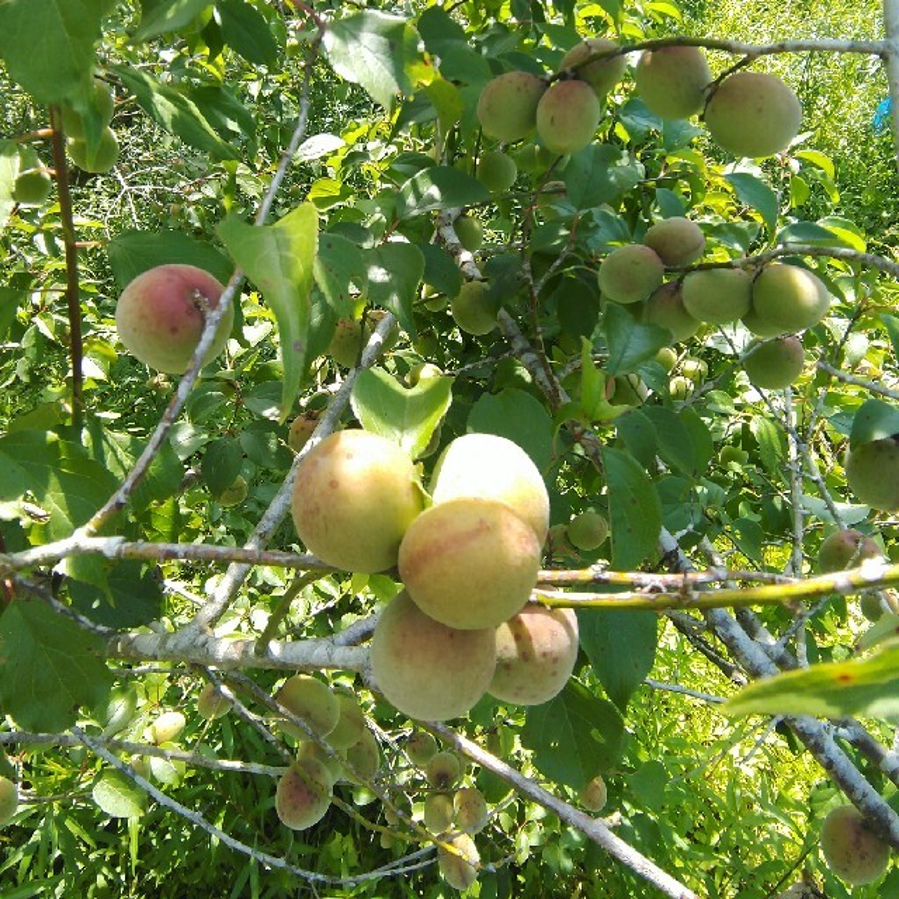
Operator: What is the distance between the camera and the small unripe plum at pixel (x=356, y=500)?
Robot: Approx. 31.1 centimetres.
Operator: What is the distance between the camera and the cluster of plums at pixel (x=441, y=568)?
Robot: Approx. 29.7 centimetres.
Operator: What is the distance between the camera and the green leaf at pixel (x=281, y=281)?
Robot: Approx. 30.1 centimetres.
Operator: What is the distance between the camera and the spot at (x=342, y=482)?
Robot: Approx. 31.1 centimetres.
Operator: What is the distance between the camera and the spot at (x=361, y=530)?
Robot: Approx. 31.2 centimetres.
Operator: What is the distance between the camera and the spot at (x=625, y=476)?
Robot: Approx. 42.8 centimetres.
